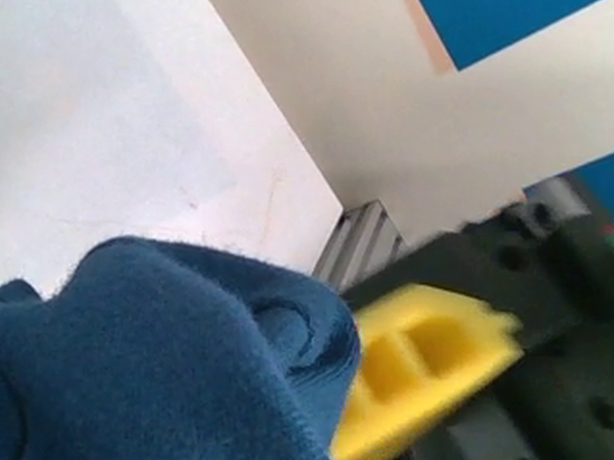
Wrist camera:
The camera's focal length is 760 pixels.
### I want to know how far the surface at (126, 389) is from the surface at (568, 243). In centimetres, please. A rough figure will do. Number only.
11

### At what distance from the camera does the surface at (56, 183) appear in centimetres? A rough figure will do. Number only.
40

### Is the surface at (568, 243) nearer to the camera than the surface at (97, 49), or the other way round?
surface at (568, 243)

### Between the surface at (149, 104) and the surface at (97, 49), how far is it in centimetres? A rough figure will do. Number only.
5

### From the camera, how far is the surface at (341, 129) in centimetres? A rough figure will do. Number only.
72

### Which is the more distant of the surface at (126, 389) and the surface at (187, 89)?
surface at (187, 89)

